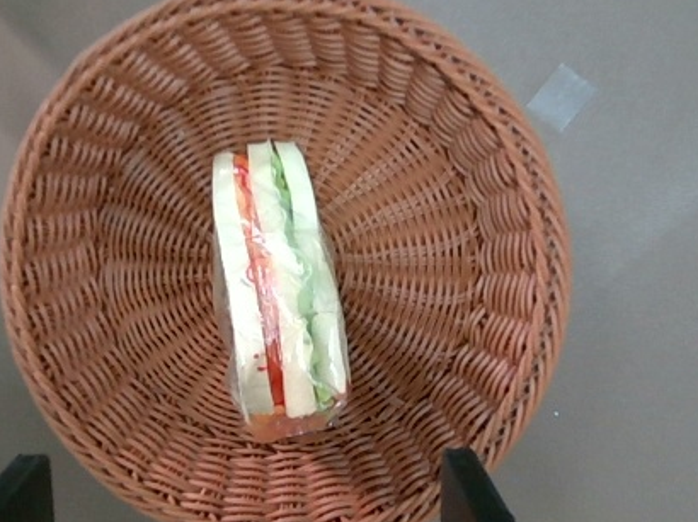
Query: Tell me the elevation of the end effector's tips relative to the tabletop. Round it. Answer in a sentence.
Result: To bring its tips level with the tabletop, the hand must descend 9 inches.
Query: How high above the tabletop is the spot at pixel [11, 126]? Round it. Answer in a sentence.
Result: Relative to the tabletop, the height of the spot at pixel [11, 126] is 0 inches.
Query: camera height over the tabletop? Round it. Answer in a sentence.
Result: The lens's height over the tabletop is 15 inches.
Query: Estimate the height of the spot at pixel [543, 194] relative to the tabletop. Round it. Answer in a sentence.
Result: Relative to the tabletop, the height of the spot at pixel [543, 194] is 2 inches.
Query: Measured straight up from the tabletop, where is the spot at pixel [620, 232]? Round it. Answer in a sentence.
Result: The spot at pixel [620, 232] is 0 inches above the tabletop.
